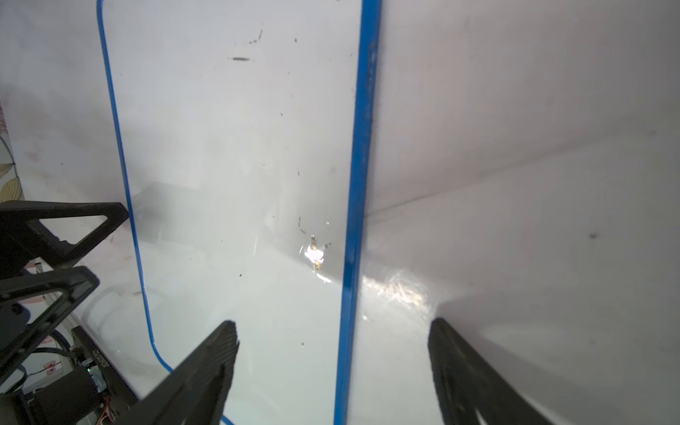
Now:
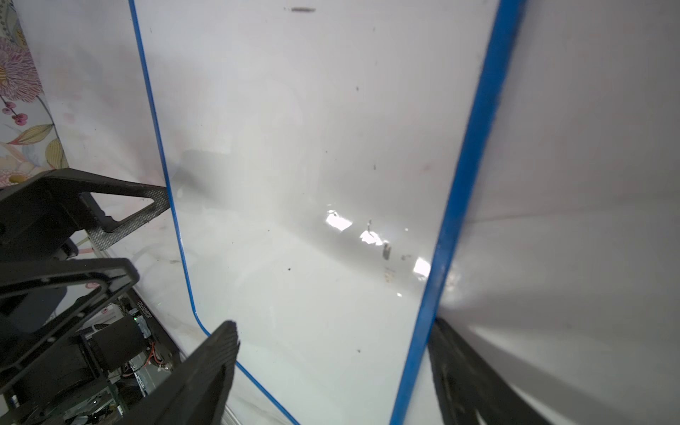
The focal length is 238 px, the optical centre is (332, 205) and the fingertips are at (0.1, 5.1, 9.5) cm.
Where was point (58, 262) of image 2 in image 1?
[17, 279]
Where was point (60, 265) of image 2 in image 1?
[19, 280]
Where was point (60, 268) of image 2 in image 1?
[19, 283]
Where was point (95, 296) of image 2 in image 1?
[55, 307]
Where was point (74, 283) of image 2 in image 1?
[34, 295]
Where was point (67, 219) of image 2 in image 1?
[20, 250]
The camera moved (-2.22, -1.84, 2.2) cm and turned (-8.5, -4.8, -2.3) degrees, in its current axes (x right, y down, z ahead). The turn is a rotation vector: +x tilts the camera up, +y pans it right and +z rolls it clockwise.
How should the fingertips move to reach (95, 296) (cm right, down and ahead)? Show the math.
In image 1: (55, 307)
Lens distortion: small
With the camera's turn undone = (55, 307) rotated by (8.5, 4.8, 2.3) degrees = (106, 252)
Shift in y = 252 − 296 = -44 px
Pixels from centre = 252 − 205 = 47 px
Depth = (focal length × move down − pixels from centre × move ahead) ÷ shift = (238 × (-1.84) − 47 × 2.2) ÷ (-44) = (-437.92 − 103.4) ÷ (-44) = -541.32 ÷ (-44) = 12.3 cm
Right of the camera ≈ -12.3 cm
Down from the camera ≈ 4.4 cm
Offset = (right, down, depth) − fingertips = (-12.3, 4.4, 12.3) − (0.1, 5.1, 9.5) = (-12.4, -0.7, 2.8) cm
Would the fingertips close on that exact spot? no
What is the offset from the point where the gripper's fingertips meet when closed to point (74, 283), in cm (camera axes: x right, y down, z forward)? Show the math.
In image 1: (34, 295)
Lens distortion: small
With the camera's turn undone = (34, 295) rotated by (8.5, 4.8, 2.3) degrees = (88, 240)
Shift in y = 240 − 283 = -43 px
Pixels from centre = 240 − 205 = 35 px
Depth = (focal length × move down − pixels from centre × move ahead) ÷ shift = (238 × (-1.84) − 35 × 2.2) ÷ (-43) = (-437.92 − 77) ÷ (-43) = -514.92 ÷ (-43) = 12.0 cm
Right of the camera ≈ -13.0 cm
Down from the camera ≈ 3.7 cm
Offset = (right, down, depth) − fingertips = (-13.0, 3.7, 12.0) − (0.1, 5.1, 9.5) = (-13.1, -1.4, 2.5) cm
Would the fingertips close on that exact spot? no
